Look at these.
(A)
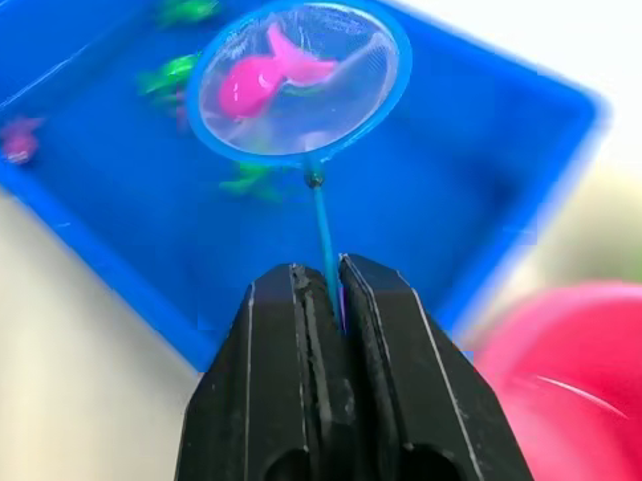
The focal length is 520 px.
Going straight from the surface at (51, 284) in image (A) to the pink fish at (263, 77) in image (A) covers 168 mm.
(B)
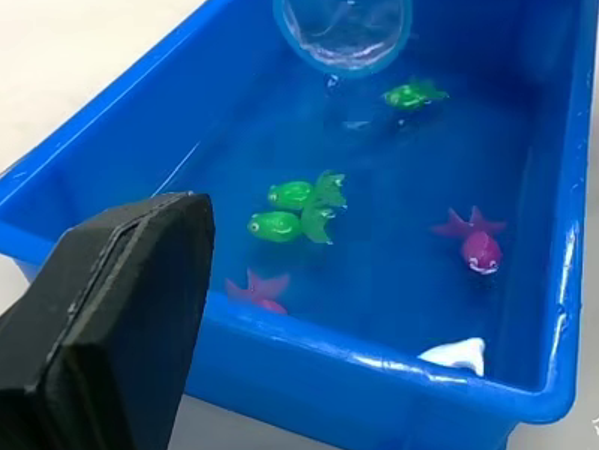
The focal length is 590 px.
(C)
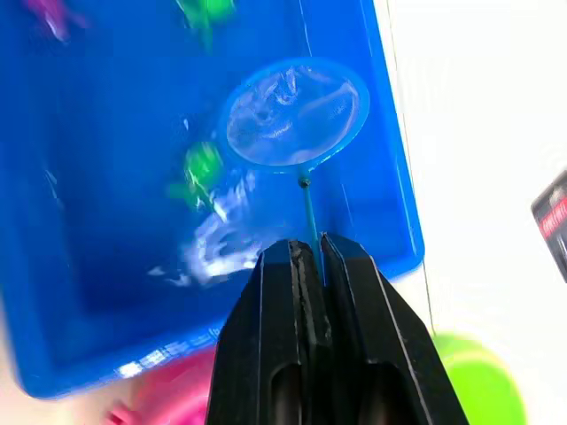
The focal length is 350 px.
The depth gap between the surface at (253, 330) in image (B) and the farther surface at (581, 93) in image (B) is 79 mm.
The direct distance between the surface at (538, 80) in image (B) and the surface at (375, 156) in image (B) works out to 119 mm.
